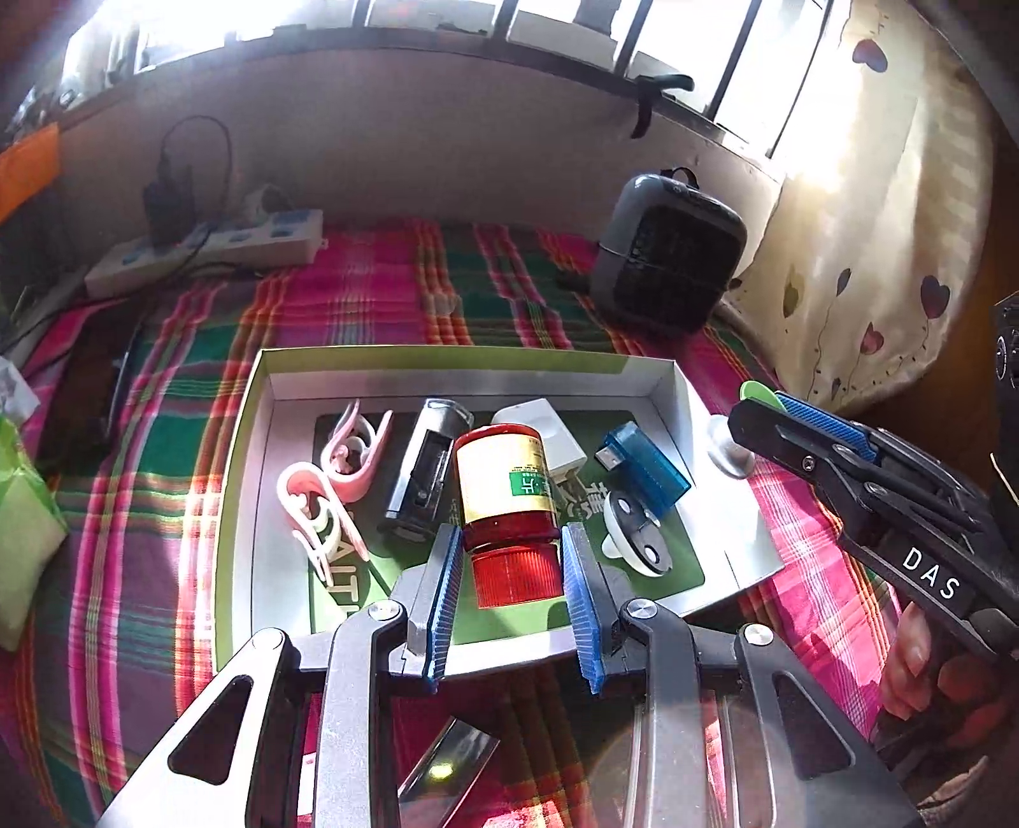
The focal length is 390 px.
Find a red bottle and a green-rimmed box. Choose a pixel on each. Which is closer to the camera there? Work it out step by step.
Red bottle: at (511, 533), depth ≈ 10.7 cm
Green-rimmed box: at (716, 533), depth ≈ 19.6 cm
Depths: 10.7 < 19.6
Closer: red bottle
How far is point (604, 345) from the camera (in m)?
0.288
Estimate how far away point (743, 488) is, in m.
0.181
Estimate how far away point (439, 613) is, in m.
0.082
